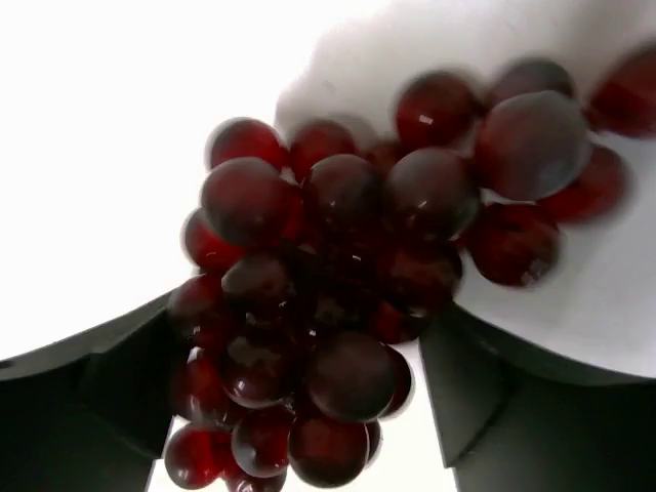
Q: checking depth order, point <502, 478> or point <173, 294> nearer the camera?
A: point <502, 478>
Q: Depth to point <256, 148>, please. (Unit: inches) Leave out the unit.
A: 4.0
Q: Give the 3D distance separating point <173, 294> and point <364, 46>. (Unit: inches) Leave out the unit.
A: 3.4
Q: How far from the camera would you say point <409, 321> is (inches)? Leave out the unit.
A: 4.1
Q: Tell me how far into the scene point <364, 46> sits, measured from the camera. (Unit: inches) Leave out the unit.
A: 4.2
